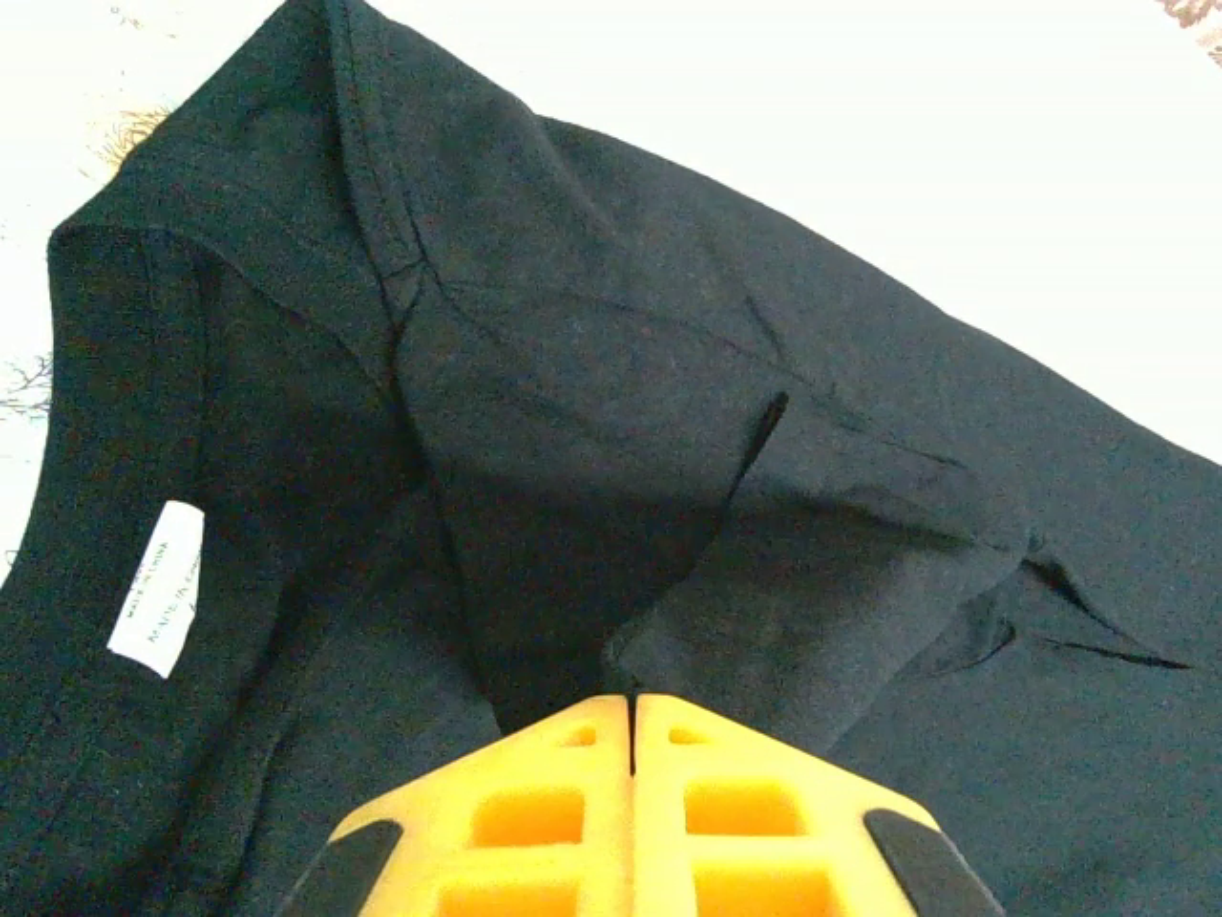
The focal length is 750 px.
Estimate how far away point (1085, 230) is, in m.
0.399
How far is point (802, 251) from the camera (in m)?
0.243
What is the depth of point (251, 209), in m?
0.185
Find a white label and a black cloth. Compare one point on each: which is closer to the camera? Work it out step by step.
White label: at (159, 610), depth ≈ 16.2 cm
Black cloth: at (531, 421), depth ≈ 20.6 cm
Compare the depths: 16.2 < 20.6
Closer to the camera: white label
